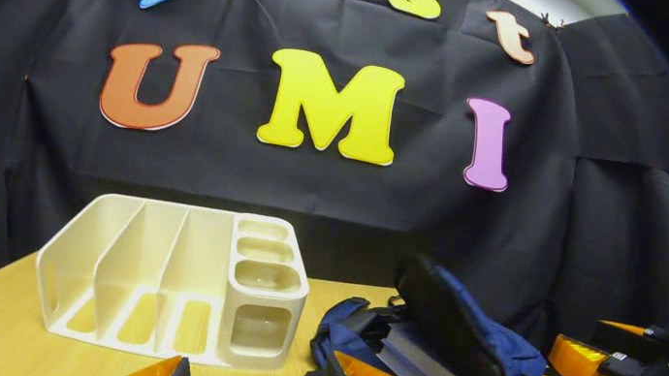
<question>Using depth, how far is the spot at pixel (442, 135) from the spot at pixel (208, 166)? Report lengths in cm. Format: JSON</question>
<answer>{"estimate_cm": 60.2}</answer>
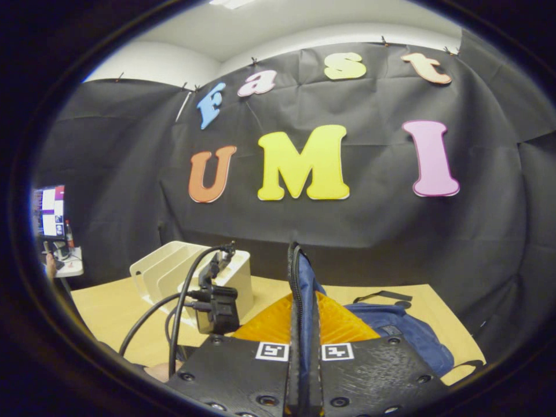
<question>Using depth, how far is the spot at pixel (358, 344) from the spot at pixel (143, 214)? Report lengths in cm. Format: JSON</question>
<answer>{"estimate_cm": 121.9}</answer>
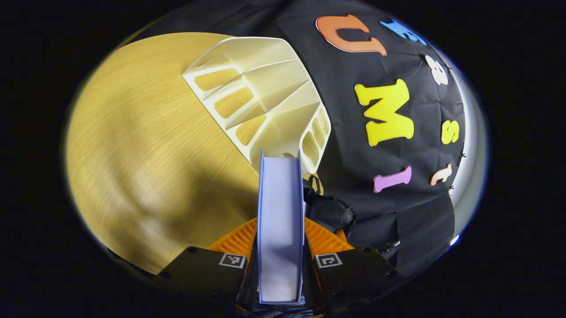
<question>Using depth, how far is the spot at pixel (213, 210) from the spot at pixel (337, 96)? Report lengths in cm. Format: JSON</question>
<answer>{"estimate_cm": 62.3}</answer>
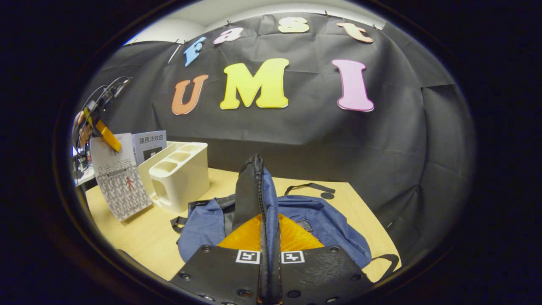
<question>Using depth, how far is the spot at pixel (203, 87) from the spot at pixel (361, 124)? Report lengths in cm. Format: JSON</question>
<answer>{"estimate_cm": 91.2}</answer>
